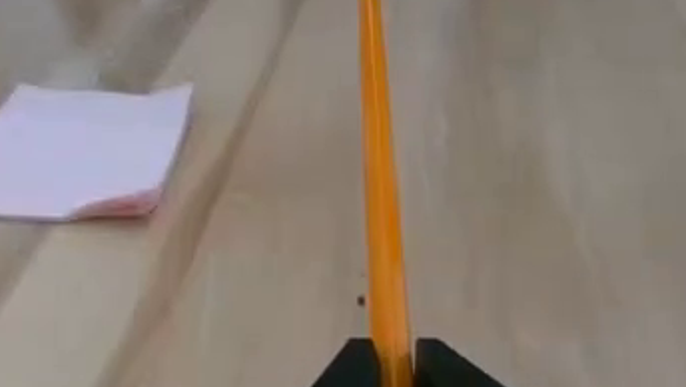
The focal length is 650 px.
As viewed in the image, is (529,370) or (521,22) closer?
(529,370)

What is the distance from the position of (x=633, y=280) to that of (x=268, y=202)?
11.5 cm

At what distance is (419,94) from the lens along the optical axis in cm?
27.1

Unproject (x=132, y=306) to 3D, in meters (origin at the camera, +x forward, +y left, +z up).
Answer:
(0.178, 0.059, -0.032)

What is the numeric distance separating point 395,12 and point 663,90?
0.13 meters

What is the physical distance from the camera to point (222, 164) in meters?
0.23

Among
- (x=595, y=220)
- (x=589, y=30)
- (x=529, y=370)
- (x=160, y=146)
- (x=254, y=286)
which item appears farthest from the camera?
(x=589, y=30)

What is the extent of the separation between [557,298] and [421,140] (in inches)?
3.34

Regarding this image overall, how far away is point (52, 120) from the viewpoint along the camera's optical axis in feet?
0.81

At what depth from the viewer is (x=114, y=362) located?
163 mm

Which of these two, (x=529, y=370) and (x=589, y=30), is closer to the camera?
(x=529, y=370)

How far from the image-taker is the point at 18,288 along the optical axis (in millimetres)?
182

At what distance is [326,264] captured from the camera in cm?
19.3

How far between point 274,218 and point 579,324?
0.318ft

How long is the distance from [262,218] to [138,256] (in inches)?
1.59

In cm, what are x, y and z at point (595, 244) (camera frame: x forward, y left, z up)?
(20.3, -7.9, -1.6)

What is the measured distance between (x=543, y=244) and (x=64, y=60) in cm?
21.8

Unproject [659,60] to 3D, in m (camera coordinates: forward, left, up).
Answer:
(0.299, -0.142, 0.059)

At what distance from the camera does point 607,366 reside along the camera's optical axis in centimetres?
16.6

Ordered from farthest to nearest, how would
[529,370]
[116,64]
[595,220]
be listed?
1. [116,64]
2. [595,220]
3. [529,370]

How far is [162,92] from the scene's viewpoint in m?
0.26

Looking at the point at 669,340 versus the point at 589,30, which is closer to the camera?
the point at 669,340

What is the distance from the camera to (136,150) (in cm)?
23.1
